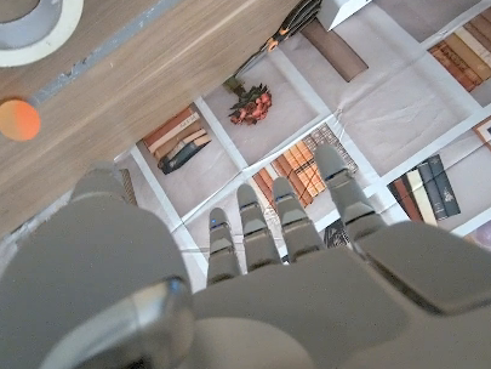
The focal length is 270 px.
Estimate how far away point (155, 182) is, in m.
0.561
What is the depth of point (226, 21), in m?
0.406
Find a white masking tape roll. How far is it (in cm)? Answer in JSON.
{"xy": [1, 44], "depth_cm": 22.9}
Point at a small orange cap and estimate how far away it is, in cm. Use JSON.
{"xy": [18, 119], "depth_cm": 31.7}
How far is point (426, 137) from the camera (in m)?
0.476
